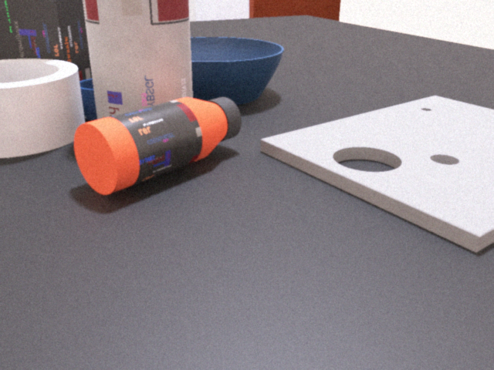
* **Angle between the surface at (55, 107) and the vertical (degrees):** 0
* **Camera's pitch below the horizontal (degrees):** 25
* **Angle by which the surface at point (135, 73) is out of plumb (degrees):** 0
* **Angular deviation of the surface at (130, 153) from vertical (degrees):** 17
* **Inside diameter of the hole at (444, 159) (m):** 0.018
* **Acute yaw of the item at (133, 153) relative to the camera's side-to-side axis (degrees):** 49
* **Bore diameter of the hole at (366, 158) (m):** 0.044
